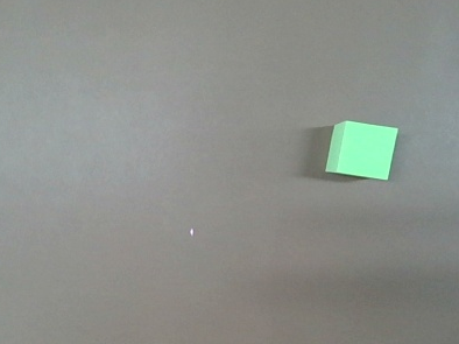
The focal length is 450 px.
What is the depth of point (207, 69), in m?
0.580
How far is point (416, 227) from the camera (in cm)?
59.6
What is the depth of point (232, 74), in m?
0.580
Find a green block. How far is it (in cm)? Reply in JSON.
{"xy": [360, 151], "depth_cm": 52.5}
